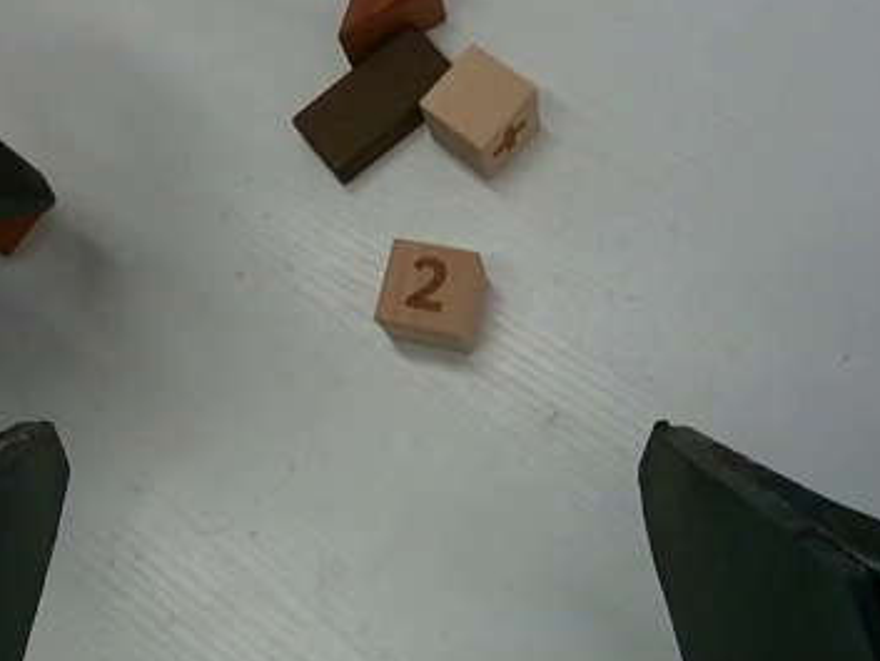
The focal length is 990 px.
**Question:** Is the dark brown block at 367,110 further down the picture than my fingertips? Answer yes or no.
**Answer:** No.

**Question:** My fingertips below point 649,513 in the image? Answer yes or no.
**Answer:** No.

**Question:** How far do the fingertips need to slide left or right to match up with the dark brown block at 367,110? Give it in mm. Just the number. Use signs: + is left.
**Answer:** -7

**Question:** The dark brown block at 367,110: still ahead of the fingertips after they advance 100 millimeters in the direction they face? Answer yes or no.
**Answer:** Yes.

